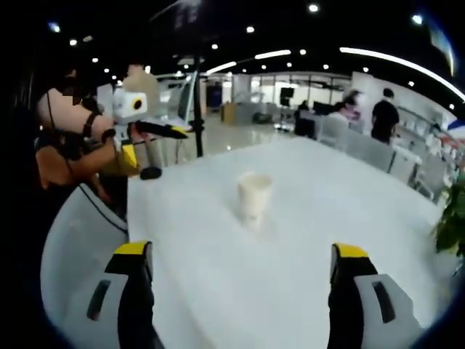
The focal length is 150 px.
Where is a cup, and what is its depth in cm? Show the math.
Location: (256, 203)
Opposite edges: (240, 199), (267, 203)
Size in pixels = sqrt((267 - 240)^2 + (203 - 199)^2) = 27 px
Real size ≈ 5.9 cm
Distance from the camera = focal length * real size / size in pixels = 150 * 5.9 / 27 = 32.8 cm
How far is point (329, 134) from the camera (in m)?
1.93
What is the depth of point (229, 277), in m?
0.23
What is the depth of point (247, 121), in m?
5.20
